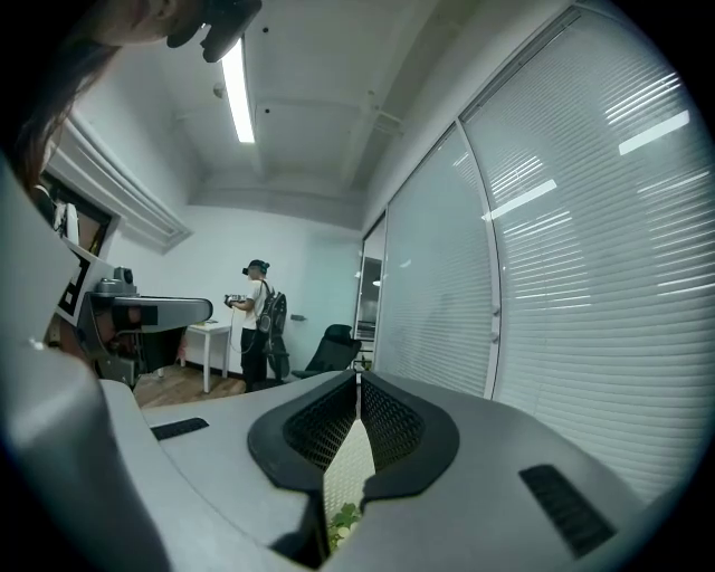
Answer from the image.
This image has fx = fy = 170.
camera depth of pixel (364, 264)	2.6 metres.
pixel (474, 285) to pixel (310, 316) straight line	2.0 metres.
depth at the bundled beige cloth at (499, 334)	Not visible.
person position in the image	(254, 316)
